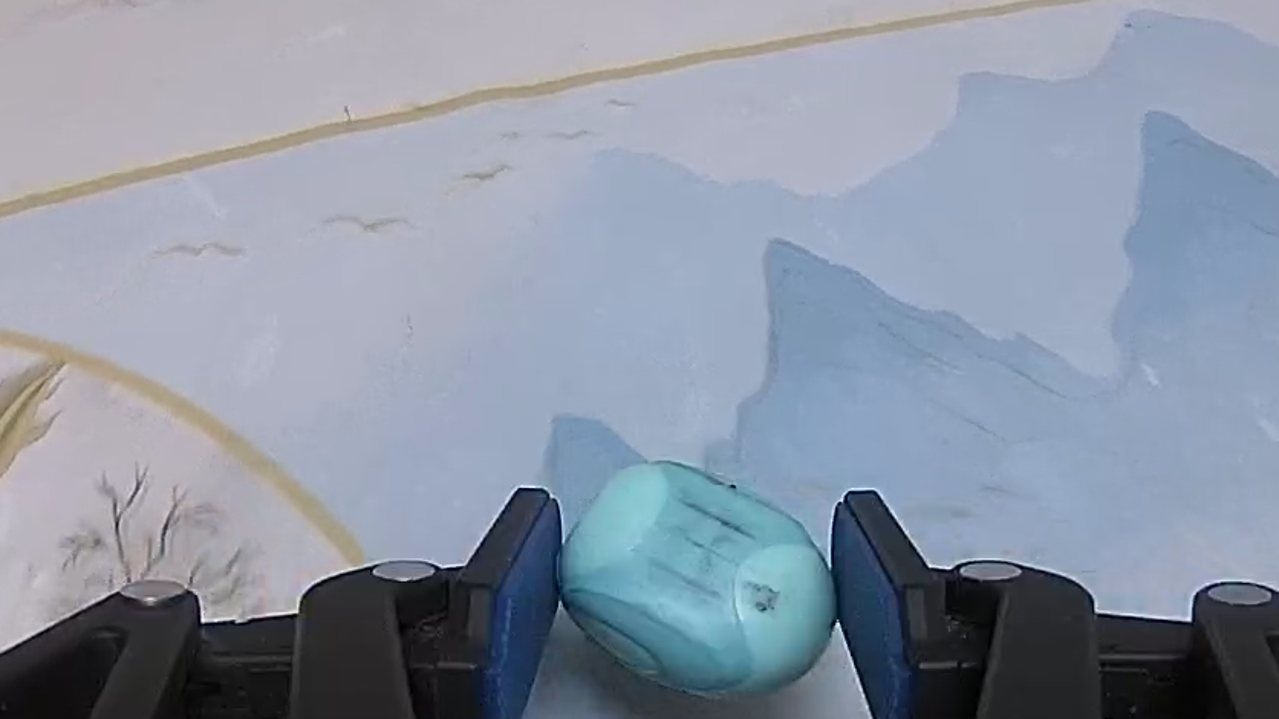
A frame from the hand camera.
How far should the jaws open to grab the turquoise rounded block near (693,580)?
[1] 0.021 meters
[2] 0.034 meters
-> 2
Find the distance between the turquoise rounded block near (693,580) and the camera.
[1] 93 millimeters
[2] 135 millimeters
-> 2
